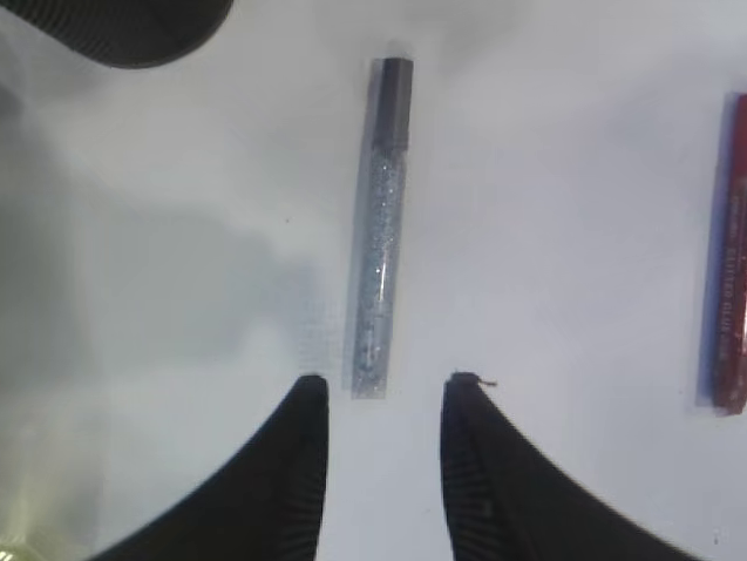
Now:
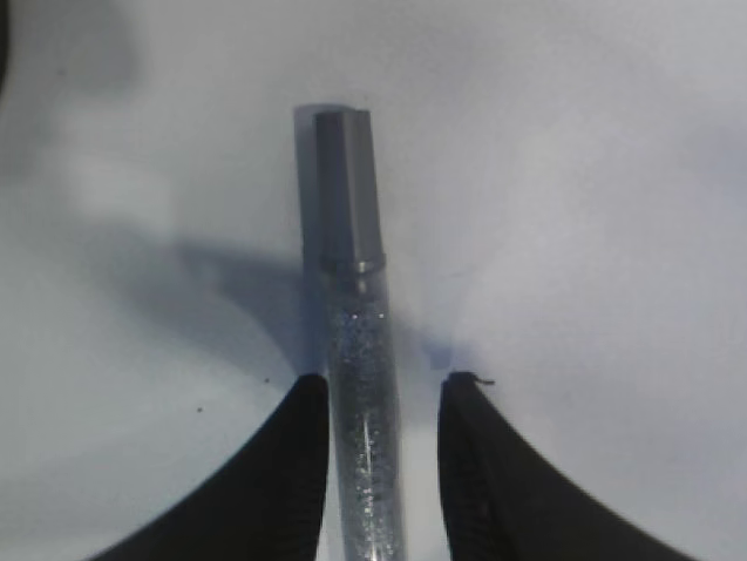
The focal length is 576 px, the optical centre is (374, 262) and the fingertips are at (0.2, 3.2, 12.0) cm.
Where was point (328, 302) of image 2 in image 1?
[374, 162]
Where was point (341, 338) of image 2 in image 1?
[378, 181]
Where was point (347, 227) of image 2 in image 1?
[391, 120]
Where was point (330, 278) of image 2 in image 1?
[377, 150]
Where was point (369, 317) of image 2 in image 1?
[395, 172]
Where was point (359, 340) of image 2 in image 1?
[388, 184]
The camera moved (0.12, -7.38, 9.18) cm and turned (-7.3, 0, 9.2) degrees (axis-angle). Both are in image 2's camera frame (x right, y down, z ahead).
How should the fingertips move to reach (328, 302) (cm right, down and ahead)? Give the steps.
Same point in image 1: (374, 162)
Lens distortion: small
Without the rotation = (374, 162) rotated by (7.3, 0, -9.2) degrees = (352, 86)
Parallax in y = 86 - 302 = -216 px
Pixels from centre = 86 - 262 = -176 px
Depth = (focal length * move down - pixels from centre * move ahead) / parallax = (576 * (-7.38) - (-176) * 9.18) / (-216) = (-4250.88 - (-1615.68)) / (-216) = -2635.2 / (-216) = 12.2 cm
Right of the camera = (x - centre x) * depth / focal length = (328 - 374) * 12.2 / 576 = -1.0 cm
Down from the camera = (y - centre y) * depth / focal length = (302 - 262) * 12.2 / 576 = 0.8 cm
Offset = (right, down, depth) - fingertips = (-1.0, 0.8, 12.2) - (0.2, 3.2, 12.0) = (-1.2, -2.4, 0.2) cm
Would the fingertips close on that exact spot? no
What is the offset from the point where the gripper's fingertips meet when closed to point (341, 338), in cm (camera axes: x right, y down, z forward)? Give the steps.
Same point in image 1: (378, 181)
Lens distortion: small
Without the rotation = (378, 181) rotated by (7.3, 0, -9.2) degrees = (359, 105)
Parallax in y = 105 - 338 = -233 px
Pixels from centre = 105 - 262 = -157 px
Depth = (focal length * move down - pixels from centre * move ahead) / parallax = (576 * (-7.38) - (-157) * 9.18) / (-233) = (-4250.88 - (-1441.26)) / (-233) = -2809.62 / (-233) = 12.1 cm
Right of the camera = (x - centre x) * depth / focal length = (341 - 374) * 12.1 / 576 = -0.7 cm
Down from the camera = (y - centre y) * depth / focal length = (338 - 262) * 12.1 / 576 = 1.6 cm
Offset = (right, down, depth) - fingertips = (-0.7, 1.6, 12.1) - (0.2, 3.2, 12.0) = (-0.9, -1.6, 0.1) cm
Would the fingertips close on that exact spot? maybe
